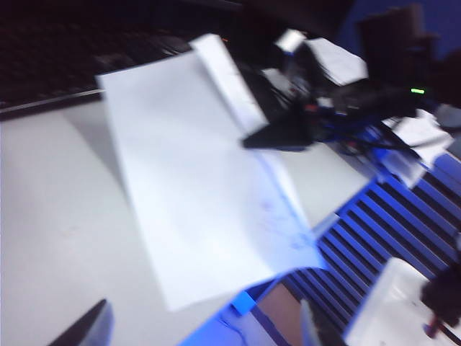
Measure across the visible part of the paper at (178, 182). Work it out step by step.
Physical span ≈ 16.6 cm
Edges: (130, 200), (267, 150)
Apparent span = sqrt((267 - 130)^2 + (200 - 150)^2) = 146 px
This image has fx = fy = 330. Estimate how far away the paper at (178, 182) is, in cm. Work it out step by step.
Distance = focal length * physical span / apparent span = 330 * 16.6 / 146 = 37.5 cm
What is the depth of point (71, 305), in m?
0.272
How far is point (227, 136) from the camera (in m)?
0.384
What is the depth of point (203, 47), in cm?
37.3
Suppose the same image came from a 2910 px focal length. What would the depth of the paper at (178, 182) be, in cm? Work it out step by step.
Distance = focal length * physical span / apparent span = 2910 * 16.6 / 146 = 330.9 cm
